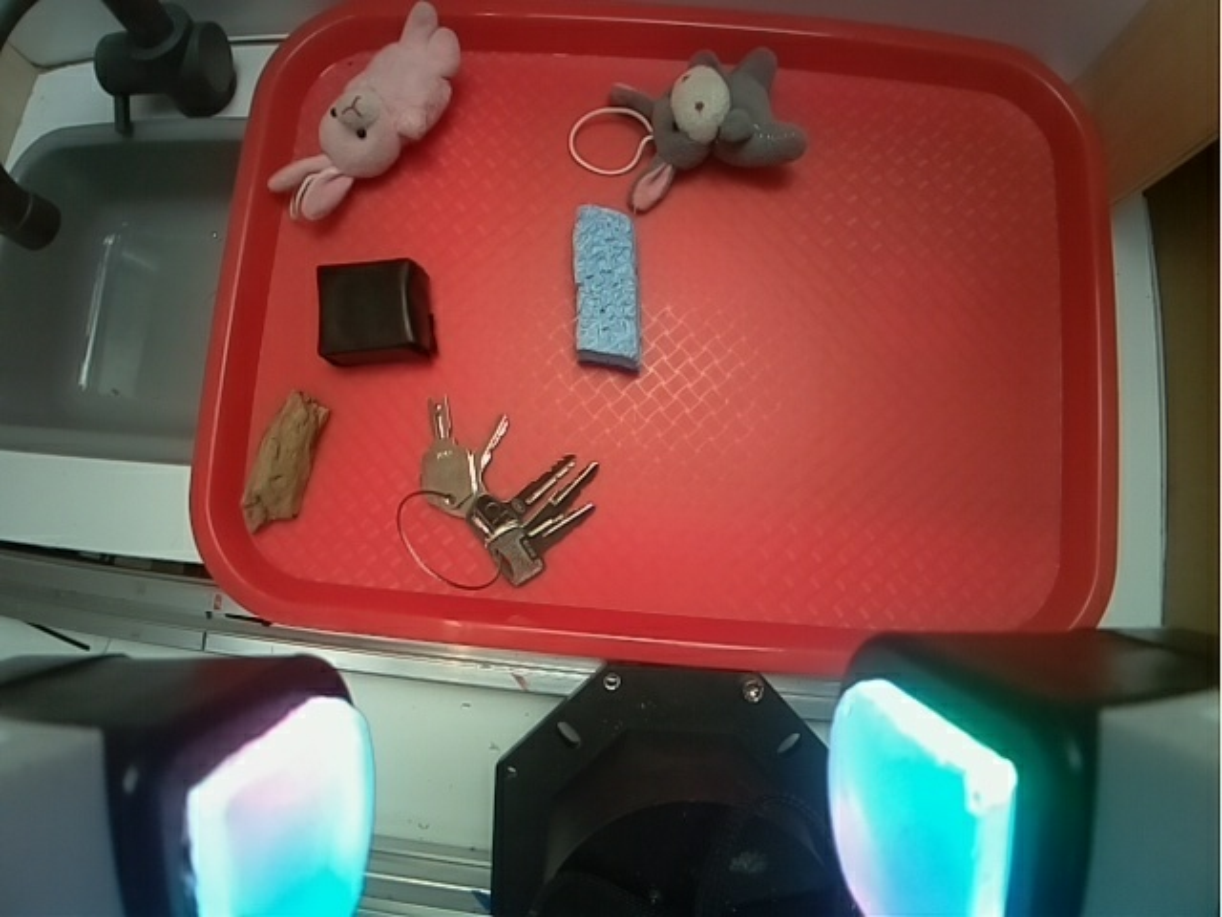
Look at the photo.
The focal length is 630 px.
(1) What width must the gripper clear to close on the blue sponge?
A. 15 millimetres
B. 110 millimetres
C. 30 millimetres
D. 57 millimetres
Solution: C
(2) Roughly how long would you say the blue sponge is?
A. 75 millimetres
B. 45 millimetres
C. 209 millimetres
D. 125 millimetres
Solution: A
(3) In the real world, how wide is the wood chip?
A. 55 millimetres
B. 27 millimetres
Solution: B
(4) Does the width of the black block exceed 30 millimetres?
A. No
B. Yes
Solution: B
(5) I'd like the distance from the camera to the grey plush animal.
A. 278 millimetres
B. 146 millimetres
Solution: A
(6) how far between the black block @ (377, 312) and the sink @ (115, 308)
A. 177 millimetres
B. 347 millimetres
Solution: A
